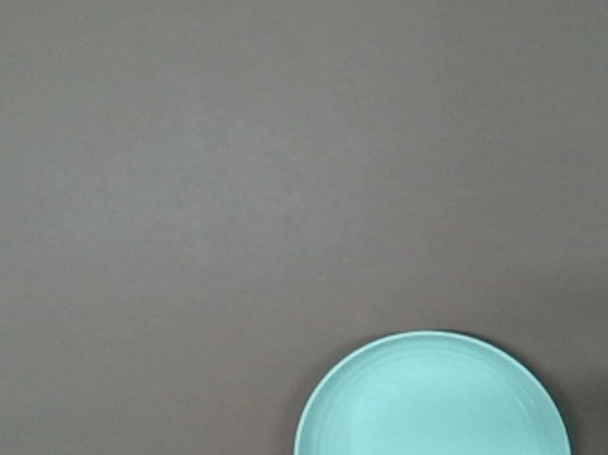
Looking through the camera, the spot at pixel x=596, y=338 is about 0.505m away.
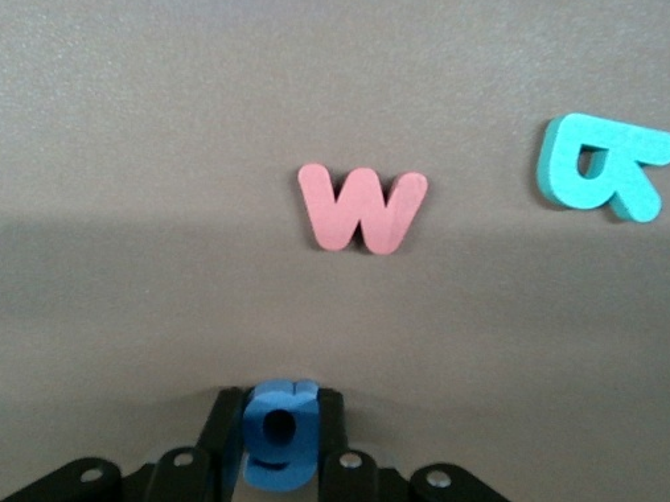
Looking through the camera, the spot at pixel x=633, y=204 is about 0.147m away.
